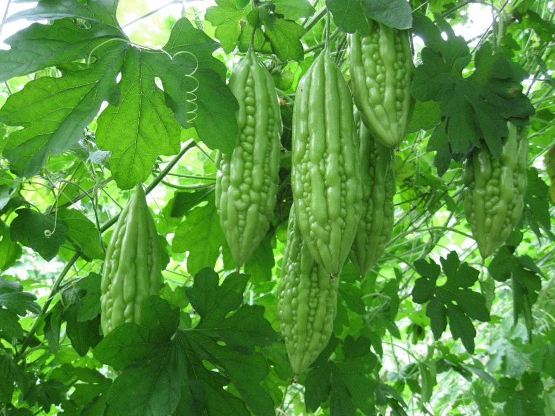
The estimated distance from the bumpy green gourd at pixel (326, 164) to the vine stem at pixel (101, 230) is 42.4 centimetres.
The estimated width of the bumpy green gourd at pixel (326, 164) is 6.9 centimetres.
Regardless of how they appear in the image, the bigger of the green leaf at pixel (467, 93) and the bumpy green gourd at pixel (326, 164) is the bumpy green gourd.
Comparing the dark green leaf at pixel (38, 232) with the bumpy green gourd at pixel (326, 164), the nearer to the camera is the bumpy green gourd.
